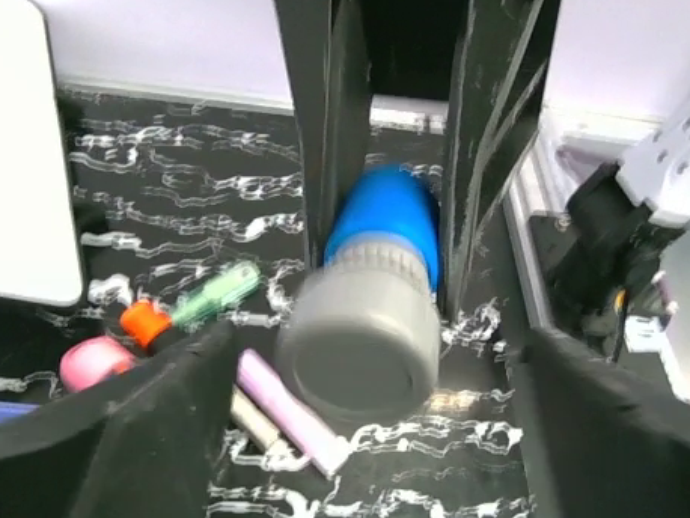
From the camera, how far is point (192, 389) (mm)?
121 mm.

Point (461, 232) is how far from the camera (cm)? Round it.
14 cm.

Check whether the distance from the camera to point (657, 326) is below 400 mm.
Nope.

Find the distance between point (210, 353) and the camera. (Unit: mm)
133 mm.

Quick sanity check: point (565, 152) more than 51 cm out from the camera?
Yep.

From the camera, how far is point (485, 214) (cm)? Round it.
17 cm.

